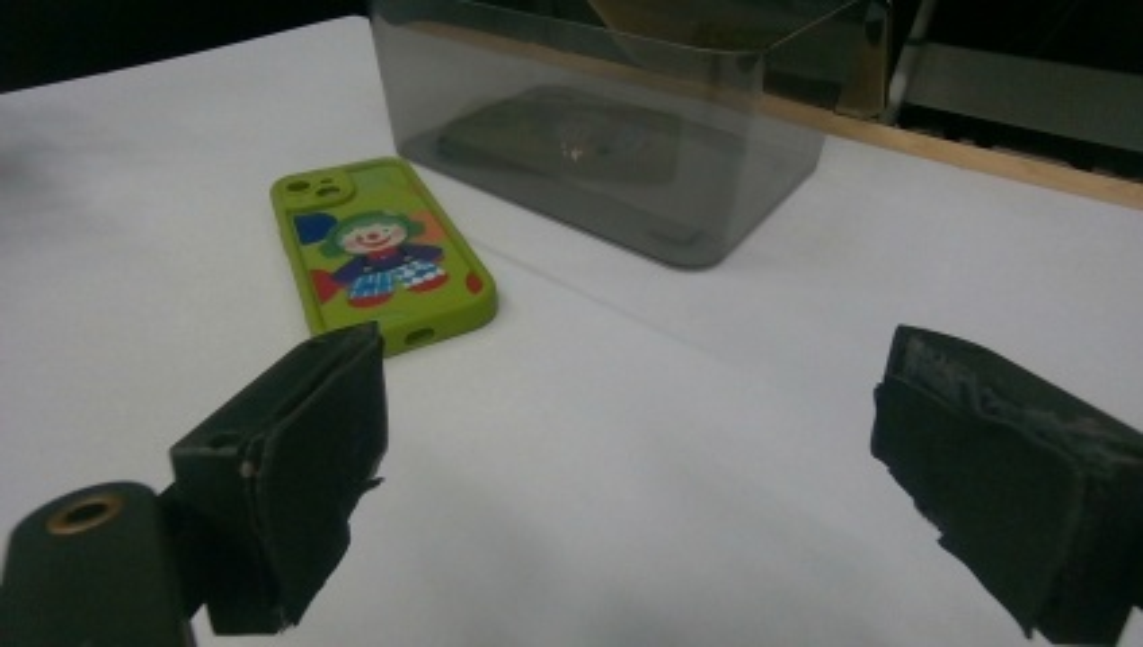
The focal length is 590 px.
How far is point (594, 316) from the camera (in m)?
0.251
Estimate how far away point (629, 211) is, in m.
0.275
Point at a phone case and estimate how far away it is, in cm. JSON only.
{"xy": [386, 265], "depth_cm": 25.9}
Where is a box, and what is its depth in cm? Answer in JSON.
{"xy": [586, 117], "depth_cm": 26.0}
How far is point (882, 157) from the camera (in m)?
0.373
